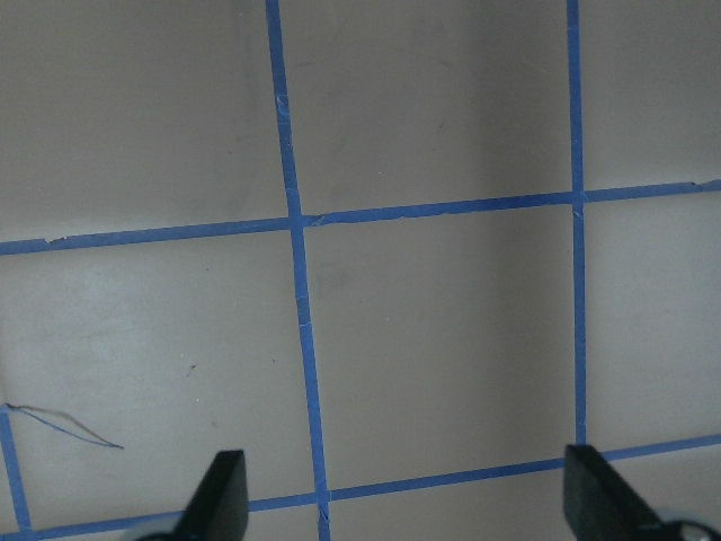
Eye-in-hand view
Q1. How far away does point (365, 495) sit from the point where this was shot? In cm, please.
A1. 46.2 centimeters

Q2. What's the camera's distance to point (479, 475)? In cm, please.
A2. 47.1 centimeters

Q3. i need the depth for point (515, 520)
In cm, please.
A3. 48.3 centimeters

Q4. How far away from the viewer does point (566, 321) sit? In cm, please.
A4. 45.8 centimeters

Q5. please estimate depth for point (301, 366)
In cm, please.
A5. 43.8 centimeters

